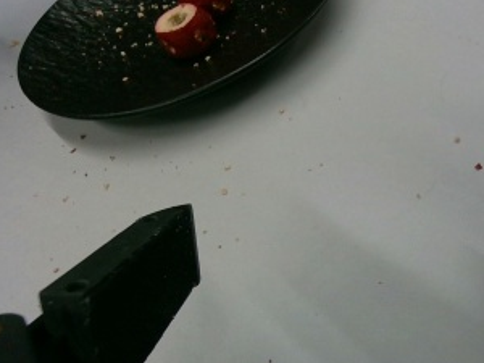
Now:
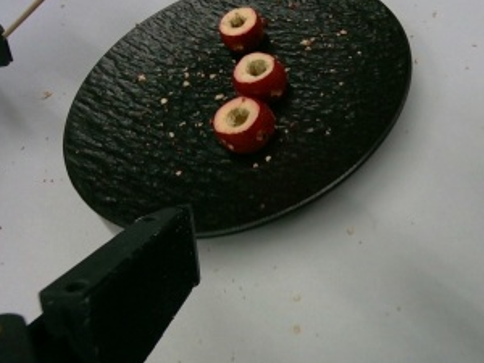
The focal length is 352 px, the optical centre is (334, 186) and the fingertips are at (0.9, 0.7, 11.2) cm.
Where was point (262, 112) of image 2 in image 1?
[199, 12]
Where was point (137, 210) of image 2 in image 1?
[81, 104]
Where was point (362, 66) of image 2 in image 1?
out of view
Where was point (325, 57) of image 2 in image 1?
out of view
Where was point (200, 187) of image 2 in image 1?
[141, 86]
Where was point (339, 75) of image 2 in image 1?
out of view
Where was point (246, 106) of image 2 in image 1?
[185, 10]
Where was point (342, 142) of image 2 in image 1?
[274, 34]
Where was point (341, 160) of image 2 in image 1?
[270, 44]
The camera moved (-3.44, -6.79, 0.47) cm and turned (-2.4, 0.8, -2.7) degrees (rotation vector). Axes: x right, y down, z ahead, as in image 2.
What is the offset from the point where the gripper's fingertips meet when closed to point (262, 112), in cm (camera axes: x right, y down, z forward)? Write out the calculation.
Match in image 1: (199, 12)
Lens distortion: small
With the camera's turn undone = (199, 12) rotated by (2.4, -0.8, 2.7) degrees = (199, -14)
Parallax in y = -14 - 112 = -126 px
Pixels from centre = -14 - 186 = -200 px
Depth = (focal length · move down - pixels from centre · move ahead) / parallax = (352 · (-6.79) - (-200) · 0.47) / (-126) = (-2390.08 - (-94)) / (-126) = -2296.08 / (-126) = 18.2 cm
Right of the camera = (x - centre x) · depth / focal length = (262 - 334) · 18.2 / 352 = -3.7 cm
Down from the camera = (y - centre y) · depth / focal length = (112 - 186) · 18.2 / 352 = -3.8 cm
From the fingertips = (right, down, depth) - fingertips = (-3.7, -3.8, 18.2) - (0.9, 0.7, 11.2) = (-4.6, -4.5, 7.0) cm
Would the fingertips close on that exact spot? no
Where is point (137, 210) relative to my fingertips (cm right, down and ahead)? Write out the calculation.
Match in image 1: (81, 104)
Lens distortion: small
With the camera's turn undone = (81, 104) rotated by (2.4, -0.8, 2.7) degrees = (75, 75)
Parallax in y = 75 - 210 = -135 px
Pixels from centre = 75 - 186 = -111 px
Depth = (focal length · move down - pixels from centre · move ahead) / parallax = (352 · (-6.79) - (-111) · 0.47) / (-135) = (-2390.08 - (-52.17)) / (-135) = -2337.91 / (-135) = 17.3 cm
Right of the camera = (x - centre x) · depth / focal length = (137 - 334) · 17.3 / 352 = -9.7 cm
Down from the camera = (y - centre y) · depth / focal length = (210 - 186) · 17.3 / 352 = 1.2 cm
From the fingertips = (right, down, depth) - fingertips = (-9.7, 1.2, 17.3) - (0.9, 0.7, 11.2) = (-10.6, 0.5, 6.1) cm
Would the fingertips close on that exact spot? no
